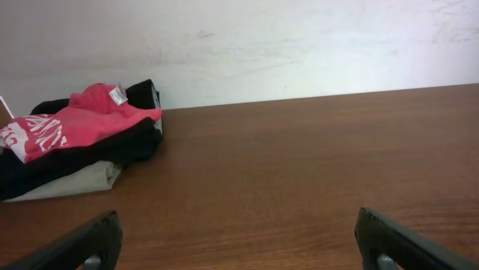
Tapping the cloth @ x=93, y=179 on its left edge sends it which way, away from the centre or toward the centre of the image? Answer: toward the centre
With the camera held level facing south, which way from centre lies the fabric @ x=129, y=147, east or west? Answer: east
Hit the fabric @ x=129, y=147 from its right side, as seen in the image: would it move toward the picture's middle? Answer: no
